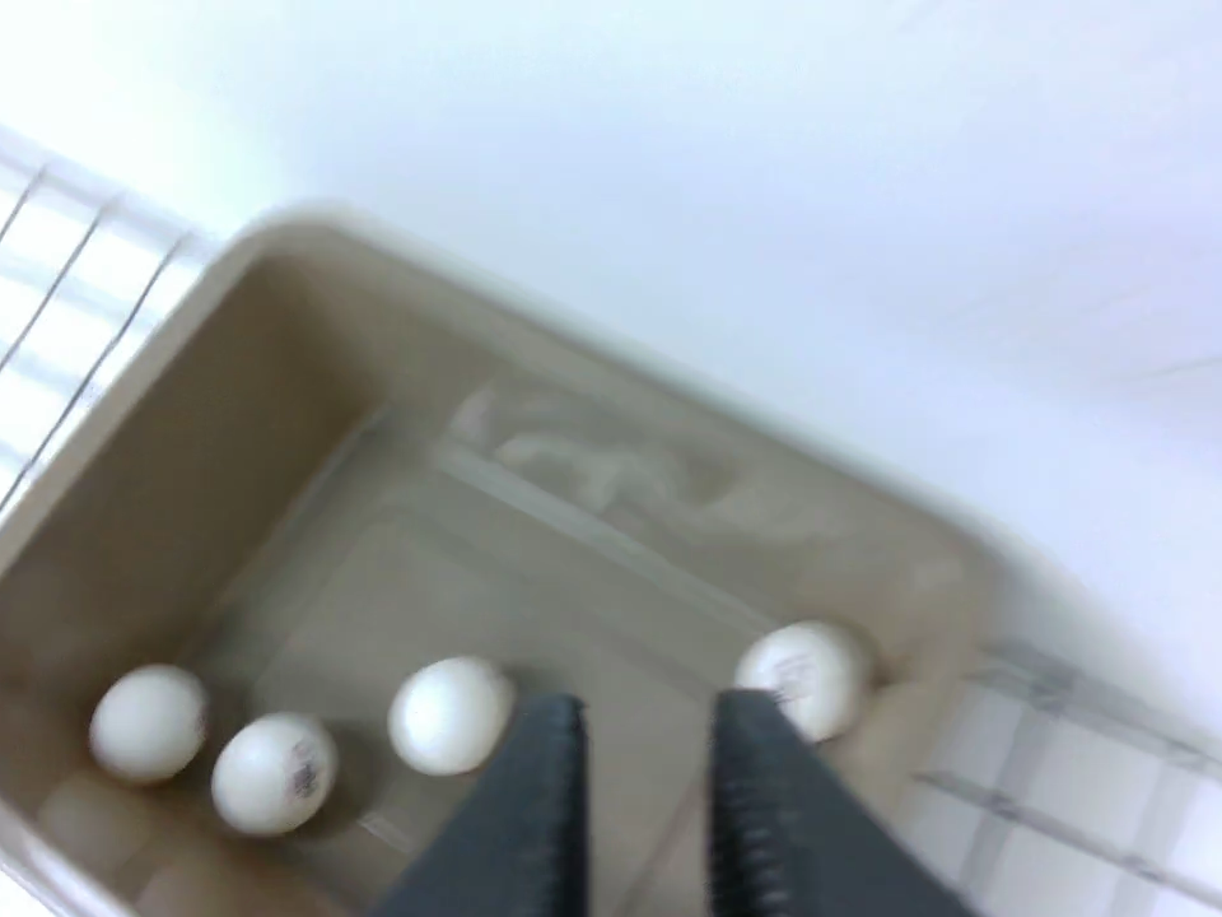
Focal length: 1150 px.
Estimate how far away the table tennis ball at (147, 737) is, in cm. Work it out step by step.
Physical span ≈ 4.2 cm
Edges: (147, 666), (147, 782)
Span in pixels = 782 - 666 = 116 px
Distance from the camera = focal length * physical span / span in pixels = 1150 * 4.2 / 116 = 41.6 cm
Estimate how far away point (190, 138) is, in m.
0.441
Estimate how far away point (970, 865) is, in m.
0.394
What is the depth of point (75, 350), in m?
0.525
